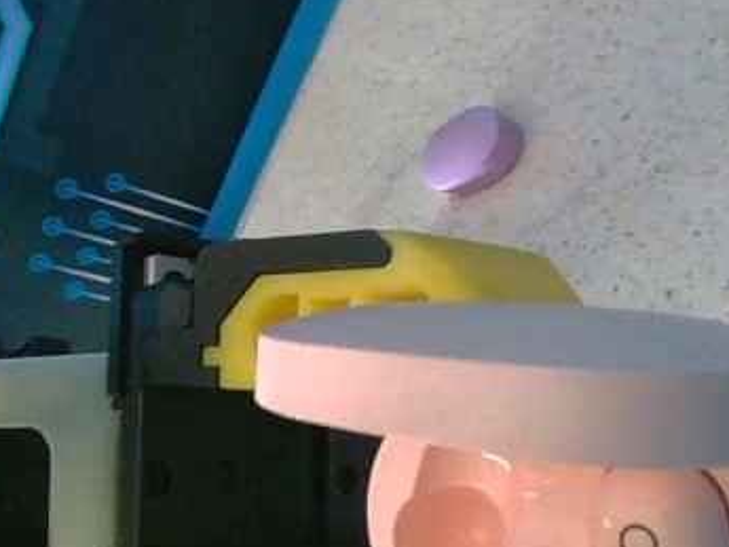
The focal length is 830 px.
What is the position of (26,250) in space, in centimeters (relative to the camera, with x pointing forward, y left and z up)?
(71.0, 30.0, 2.1)

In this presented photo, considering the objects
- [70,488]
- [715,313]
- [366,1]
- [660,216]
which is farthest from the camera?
[366,1]

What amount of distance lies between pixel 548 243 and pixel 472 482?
13.78 inches

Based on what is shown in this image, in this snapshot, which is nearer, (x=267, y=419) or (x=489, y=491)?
(x=489, y=491)

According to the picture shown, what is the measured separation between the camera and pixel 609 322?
3.45 inches

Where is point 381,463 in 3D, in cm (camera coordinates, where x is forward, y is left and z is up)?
(11.9, -0.2, -2.8)

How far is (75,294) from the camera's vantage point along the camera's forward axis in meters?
0.75

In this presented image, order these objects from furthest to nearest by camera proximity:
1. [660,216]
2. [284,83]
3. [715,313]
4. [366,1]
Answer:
[284,83] > [366,1] > [660,216] > [715,313]

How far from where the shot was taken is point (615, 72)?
44.3 centimetres

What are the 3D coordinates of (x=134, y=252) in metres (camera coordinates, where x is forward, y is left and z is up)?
(0.169, 0.048, 0.004)

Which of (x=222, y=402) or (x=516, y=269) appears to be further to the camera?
(x=222, y=402)

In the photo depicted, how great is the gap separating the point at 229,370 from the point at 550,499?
59 mm

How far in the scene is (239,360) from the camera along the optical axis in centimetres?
13.7

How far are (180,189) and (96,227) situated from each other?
0.09 meters

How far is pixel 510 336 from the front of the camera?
0.264ft

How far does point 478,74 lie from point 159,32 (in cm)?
30.6

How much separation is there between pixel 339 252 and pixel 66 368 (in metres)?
0.07

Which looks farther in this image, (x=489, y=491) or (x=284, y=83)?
(x=284, y=83)

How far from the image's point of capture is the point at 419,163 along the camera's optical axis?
1.789 feet

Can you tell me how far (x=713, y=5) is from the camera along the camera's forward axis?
41.0 cm

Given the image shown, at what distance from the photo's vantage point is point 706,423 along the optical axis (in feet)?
0.22

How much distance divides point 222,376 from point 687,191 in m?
0.31

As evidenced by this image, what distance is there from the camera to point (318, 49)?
700mm
